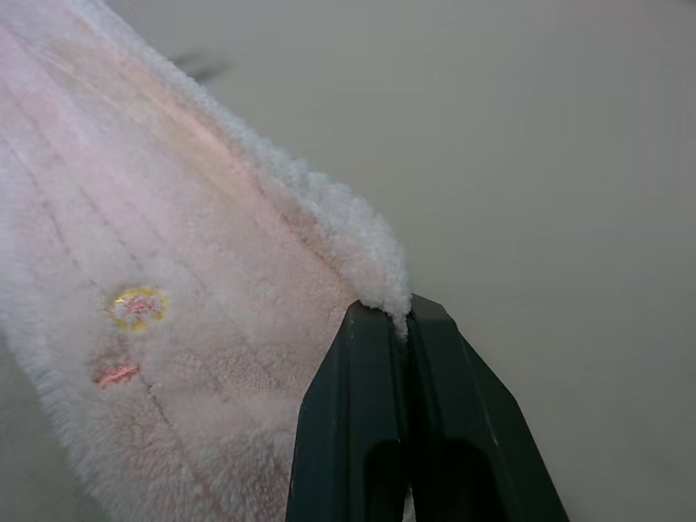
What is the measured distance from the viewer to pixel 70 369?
0.319 ft

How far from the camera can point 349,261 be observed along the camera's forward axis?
0.097 metres

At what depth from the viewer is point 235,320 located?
0.103 meters

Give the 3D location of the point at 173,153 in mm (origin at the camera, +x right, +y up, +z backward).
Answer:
(-52, 33, -133)

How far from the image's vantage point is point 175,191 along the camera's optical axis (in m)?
0.125

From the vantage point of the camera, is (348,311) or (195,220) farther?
(195,220)

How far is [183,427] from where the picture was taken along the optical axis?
8.8 cm

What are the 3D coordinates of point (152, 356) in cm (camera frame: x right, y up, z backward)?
(-4.4, -2.2, -9.9)

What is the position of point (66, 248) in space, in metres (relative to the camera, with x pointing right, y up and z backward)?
(-0.077, 0.003, -0.119)

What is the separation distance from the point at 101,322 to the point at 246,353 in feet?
0.126

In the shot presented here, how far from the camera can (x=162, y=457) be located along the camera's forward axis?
8.4cm

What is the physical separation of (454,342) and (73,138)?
139 mm

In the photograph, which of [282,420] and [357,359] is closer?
[357,359]

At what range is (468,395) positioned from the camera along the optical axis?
2.51 inches

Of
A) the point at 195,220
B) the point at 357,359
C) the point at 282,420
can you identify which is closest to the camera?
the point at 357,359

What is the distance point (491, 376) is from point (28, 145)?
0.514ft

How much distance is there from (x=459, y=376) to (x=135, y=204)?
4.07 inches

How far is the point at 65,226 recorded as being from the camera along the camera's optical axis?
0.404 feet

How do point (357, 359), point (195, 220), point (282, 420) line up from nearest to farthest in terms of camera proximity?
point (357, 359), point (282, 420), point (195, 220)

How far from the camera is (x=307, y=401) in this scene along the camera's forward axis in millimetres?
66

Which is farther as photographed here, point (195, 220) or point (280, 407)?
point (195, 220)

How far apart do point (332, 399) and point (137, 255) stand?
7.8 cm
